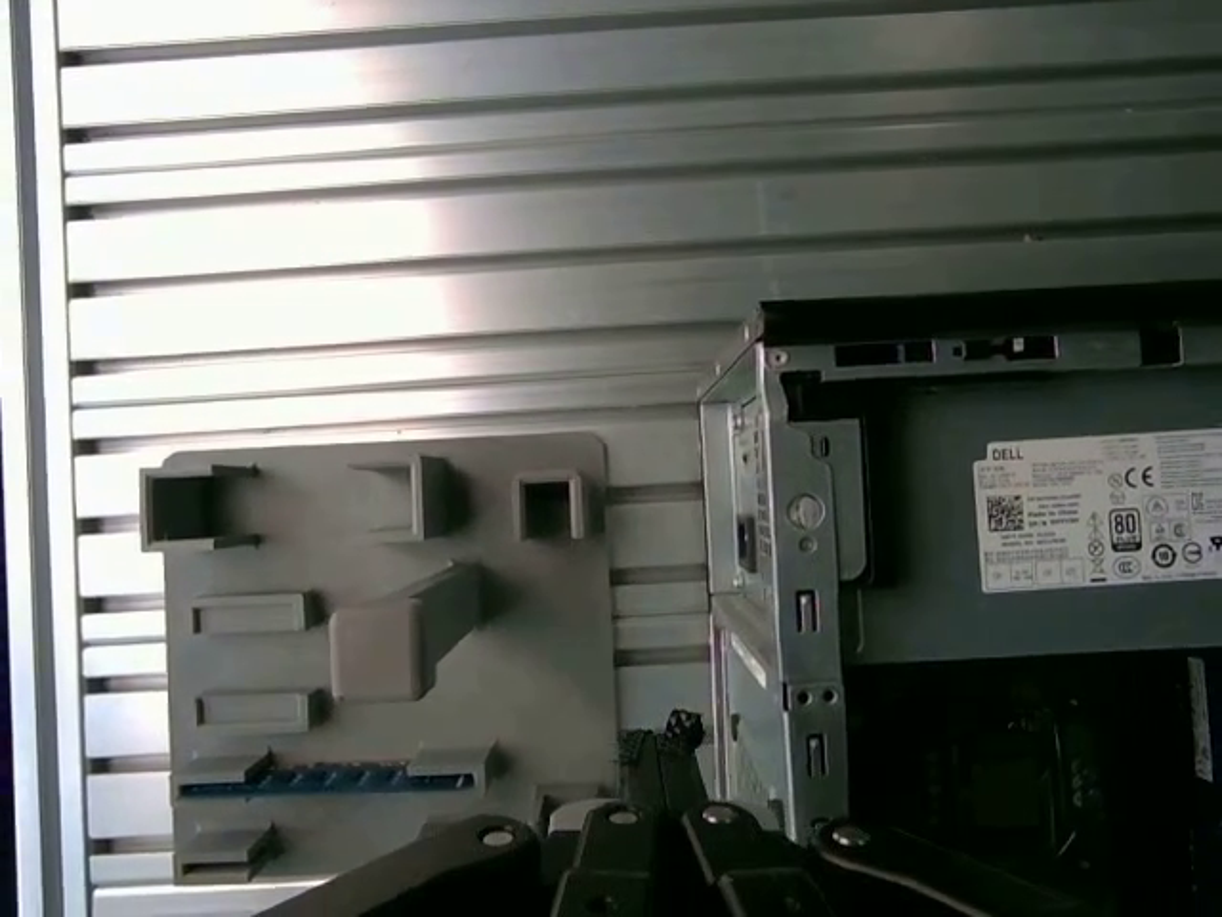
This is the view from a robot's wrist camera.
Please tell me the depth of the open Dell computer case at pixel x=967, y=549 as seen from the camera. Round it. 21 centimetres
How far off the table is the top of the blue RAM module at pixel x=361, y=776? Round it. 3 centimetres
